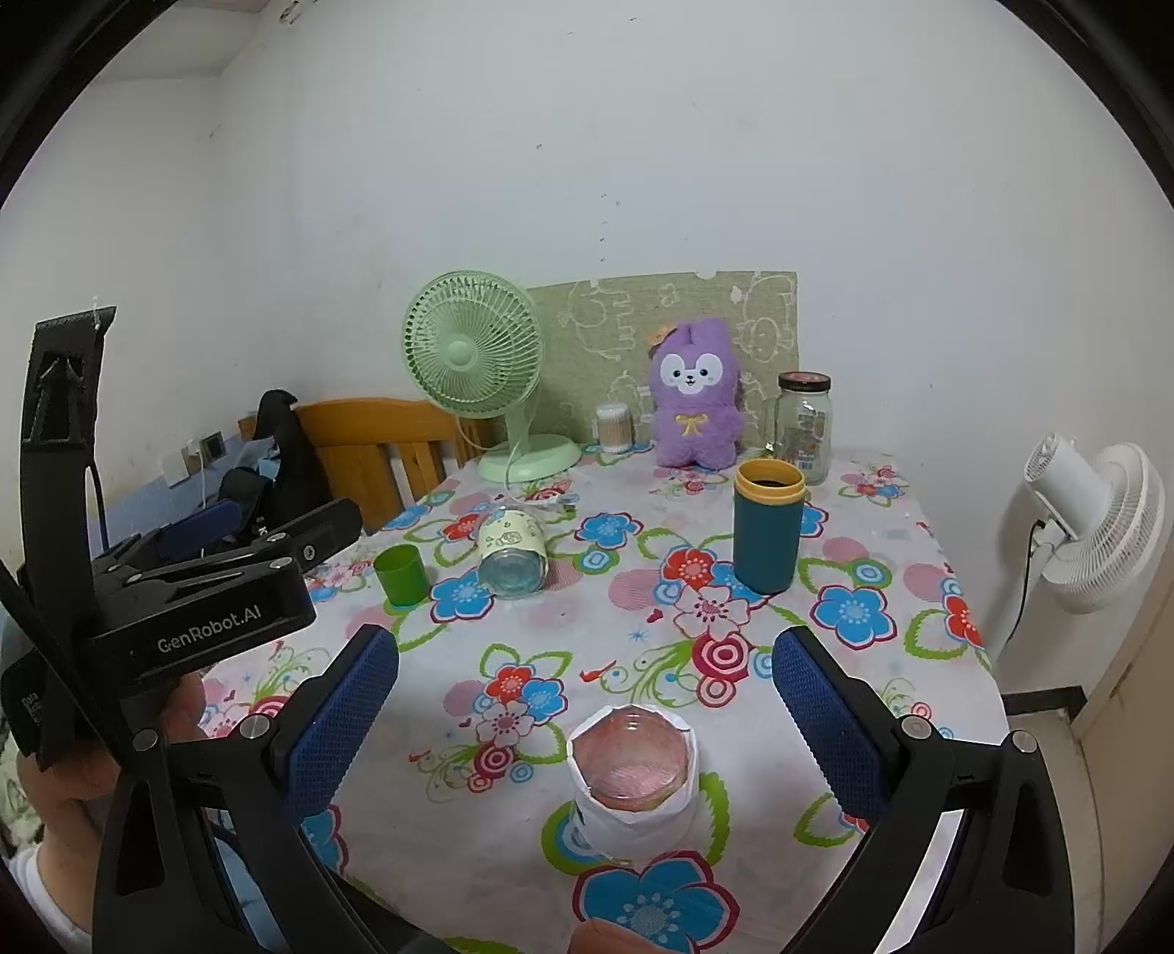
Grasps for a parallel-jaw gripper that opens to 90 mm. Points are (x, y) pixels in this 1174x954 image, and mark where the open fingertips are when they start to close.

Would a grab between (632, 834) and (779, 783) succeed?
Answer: No

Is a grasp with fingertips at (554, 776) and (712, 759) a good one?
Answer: Yes

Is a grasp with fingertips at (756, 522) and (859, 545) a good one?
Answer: No

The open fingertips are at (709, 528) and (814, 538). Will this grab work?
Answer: No

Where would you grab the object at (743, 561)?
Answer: [[718, 508], [816, 520]]

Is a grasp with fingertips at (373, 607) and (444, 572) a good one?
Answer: Yes

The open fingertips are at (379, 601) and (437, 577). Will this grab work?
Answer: Yes

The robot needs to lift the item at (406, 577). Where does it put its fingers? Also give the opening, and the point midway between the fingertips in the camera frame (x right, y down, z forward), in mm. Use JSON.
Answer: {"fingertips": [[377, 606], [441, 575]], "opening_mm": 76, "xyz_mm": [-179, 92, 433]}

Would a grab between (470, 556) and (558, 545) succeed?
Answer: Yes

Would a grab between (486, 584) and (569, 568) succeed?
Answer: No

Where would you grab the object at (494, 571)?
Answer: [[473, 557], [555, 542]]

